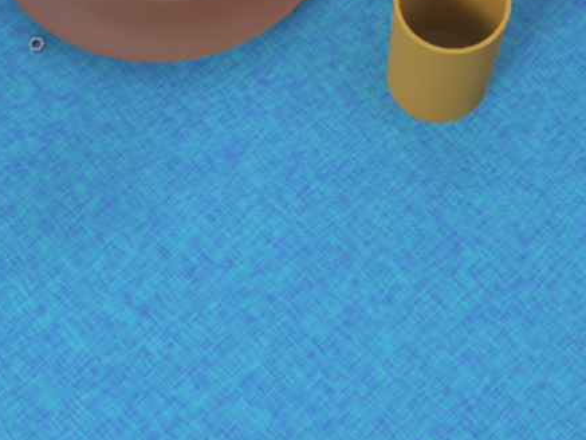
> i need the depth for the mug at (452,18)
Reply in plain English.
Estimated at 786 millimeters.
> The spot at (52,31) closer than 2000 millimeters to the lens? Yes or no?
Yes.
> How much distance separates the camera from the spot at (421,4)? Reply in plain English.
Roughly 764 millimeters from the viewpoint.
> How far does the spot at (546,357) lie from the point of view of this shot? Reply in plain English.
That's 743 millimeters.
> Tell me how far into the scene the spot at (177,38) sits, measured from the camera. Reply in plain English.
802 millimeters from the camera.
